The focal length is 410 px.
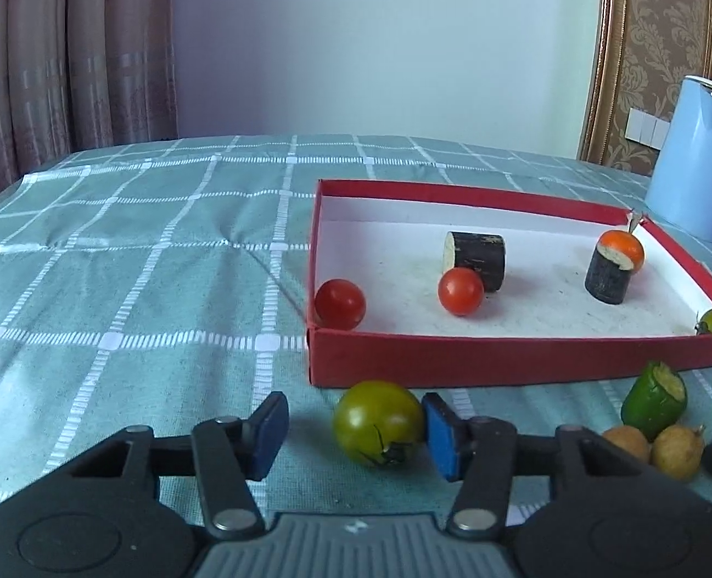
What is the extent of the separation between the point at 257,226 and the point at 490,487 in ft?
0.902

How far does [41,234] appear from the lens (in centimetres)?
28.7

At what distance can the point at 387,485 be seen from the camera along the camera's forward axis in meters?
0.140

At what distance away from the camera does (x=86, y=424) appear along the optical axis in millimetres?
143

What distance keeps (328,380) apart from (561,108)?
1.132 metres

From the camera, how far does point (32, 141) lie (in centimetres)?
59.0

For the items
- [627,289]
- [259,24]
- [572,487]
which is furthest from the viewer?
[259,24]

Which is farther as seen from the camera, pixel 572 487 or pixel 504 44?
pixel 504 44

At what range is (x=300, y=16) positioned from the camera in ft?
3.114

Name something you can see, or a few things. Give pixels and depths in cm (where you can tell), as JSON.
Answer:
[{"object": "teal checked cloth", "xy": [148, 285], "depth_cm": 23.5}, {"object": "orange fruit", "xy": [627, 246], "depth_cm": 27.2}, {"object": "large green tomato", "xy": [377, 422], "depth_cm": 12.6}, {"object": "light blue kettle", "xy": [697, 158]}, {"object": "red box", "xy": [477, 359], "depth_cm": 16.9}]

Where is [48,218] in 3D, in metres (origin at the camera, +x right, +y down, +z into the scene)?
(-0.302, -0.073, 0.314)

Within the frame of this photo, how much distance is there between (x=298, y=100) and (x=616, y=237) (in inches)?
40.21

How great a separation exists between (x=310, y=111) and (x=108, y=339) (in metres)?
1.060

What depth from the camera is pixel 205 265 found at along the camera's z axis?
0.841ft

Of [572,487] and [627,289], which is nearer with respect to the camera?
[572,487]

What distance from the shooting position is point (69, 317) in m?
0.200

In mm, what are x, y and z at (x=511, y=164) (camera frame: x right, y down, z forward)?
(229, -185, 555)

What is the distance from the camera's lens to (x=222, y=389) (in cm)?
17.1
